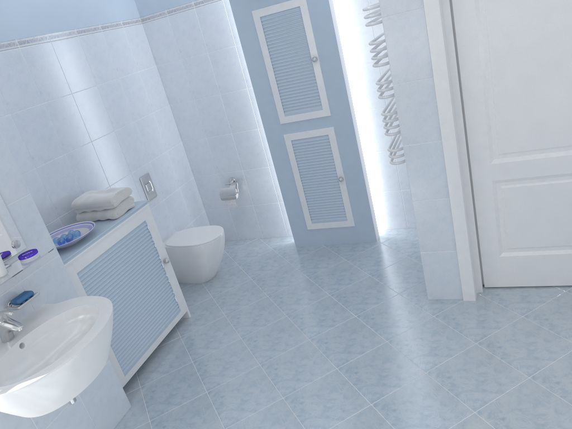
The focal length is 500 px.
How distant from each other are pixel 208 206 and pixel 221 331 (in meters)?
1.56

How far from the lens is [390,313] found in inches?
119

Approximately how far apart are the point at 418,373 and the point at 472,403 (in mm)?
312

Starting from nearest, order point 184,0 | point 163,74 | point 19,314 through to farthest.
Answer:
point 19,314
point 184,0
point 163,74

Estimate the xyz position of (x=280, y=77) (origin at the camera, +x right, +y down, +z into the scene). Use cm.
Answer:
(-4, -99, 359)

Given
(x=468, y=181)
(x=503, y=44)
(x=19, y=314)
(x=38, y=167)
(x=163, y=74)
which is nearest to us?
(x=19, y=314)

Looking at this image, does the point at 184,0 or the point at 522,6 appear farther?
the point at 184,0

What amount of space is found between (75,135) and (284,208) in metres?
1.78

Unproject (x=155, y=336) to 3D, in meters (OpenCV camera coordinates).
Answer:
(-0.85, 0.79, 3.21)

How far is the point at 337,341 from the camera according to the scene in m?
2.91

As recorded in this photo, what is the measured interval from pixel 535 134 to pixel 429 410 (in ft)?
4.85

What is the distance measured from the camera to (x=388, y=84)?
310cm

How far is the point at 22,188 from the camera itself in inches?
90.6

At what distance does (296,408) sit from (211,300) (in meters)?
1.39

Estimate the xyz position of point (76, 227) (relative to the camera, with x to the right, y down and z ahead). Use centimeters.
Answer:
(-125, 8, 296)

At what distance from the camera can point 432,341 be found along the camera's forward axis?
271 centimetres

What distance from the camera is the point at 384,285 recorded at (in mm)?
3326

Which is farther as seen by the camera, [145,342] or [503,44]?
[145,342]

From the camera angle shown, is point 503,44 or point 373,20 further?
point 373,20

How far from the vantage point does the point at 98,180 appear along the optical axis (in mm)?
3417

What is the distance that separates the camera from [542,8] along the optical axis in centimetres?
230

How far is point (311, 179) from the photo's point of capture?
387 centimetres

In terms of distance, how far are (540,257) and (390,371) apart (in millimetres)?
1099
